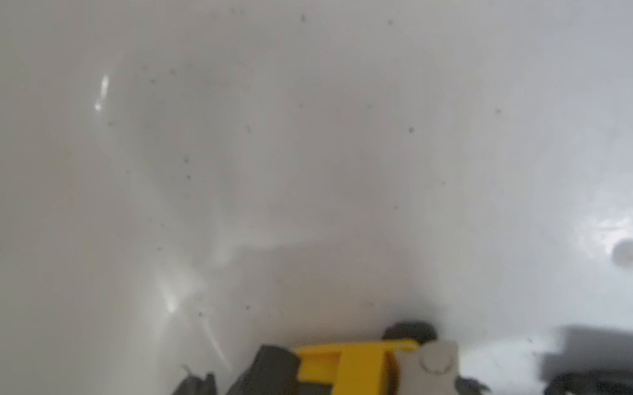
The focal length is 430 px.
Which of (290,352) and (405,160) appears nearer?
(405,160)

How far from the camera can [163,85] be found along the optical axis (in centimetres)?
8.5

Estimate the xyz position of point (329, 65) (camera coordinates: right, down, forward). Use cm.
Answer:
(0.2, -2.2, 7.4)

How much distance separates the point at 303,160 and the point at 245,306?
0.044 meters

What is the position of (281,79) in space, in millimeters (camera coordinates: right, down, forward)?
(-6, -21, 77)

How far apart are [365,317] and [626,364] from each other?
0.170 ft

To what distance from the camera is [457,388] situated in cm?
9.0

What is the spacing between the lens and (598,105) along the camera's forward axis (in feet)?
0.216

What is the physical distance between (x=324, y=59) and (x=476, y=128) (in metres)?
0.028

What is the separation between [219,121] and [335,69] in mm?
27

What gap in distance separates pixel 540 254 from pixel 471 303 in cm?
1.7

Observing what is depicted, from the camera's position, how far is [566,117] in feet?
0.223

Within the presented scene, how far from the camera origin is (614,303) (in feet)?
0.272

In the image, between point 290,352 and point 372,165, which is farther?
point 290,352

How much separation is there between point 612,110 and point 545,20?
1.7 centimetres

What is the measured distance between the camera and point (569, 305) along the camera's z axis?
0.086 meters

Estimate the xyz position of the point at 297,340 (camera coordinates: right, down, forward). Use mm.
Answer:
(-5, 33, 112)

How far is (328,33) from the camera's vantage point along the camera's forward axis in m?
0.071

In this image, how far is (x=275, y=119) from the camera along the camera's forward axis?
0.082 m

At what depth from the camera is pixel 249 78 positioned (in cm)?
7.9

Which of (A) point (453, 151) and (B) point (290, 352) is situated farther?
(B) point (290, 352)
